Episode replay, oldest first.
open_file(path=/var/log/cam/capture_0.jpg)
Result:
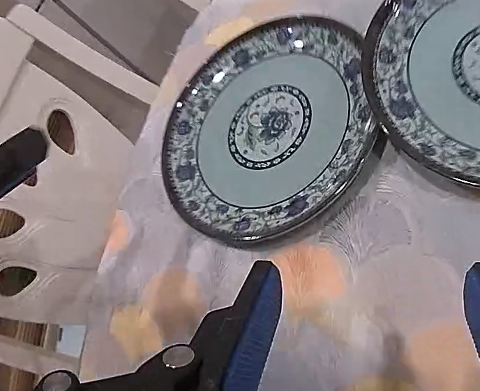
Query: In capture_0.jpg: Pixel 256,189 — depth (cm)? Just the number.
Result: 29.1
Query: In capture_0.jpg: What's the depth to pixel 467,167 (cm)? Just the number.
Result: 20.4
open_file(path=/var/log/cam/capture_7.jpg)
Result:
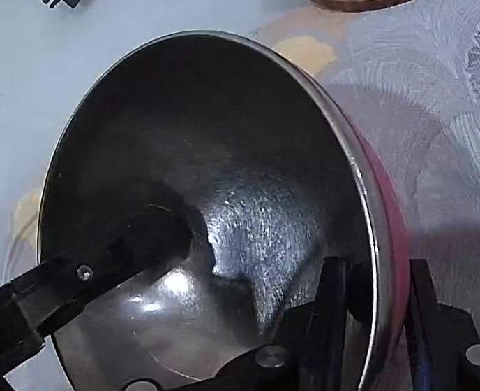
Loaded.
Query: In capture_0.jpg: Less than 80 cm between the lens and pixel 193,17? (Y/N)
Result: Y
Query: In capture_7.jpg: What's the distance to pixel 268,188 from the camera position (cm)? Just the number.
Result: 14.3
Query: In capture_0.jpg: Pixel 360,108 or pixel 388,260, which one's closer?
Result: pixel 388,260
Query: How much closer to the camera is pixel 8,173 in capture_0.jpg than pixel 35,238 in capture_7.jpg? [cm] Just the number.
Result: 7.4
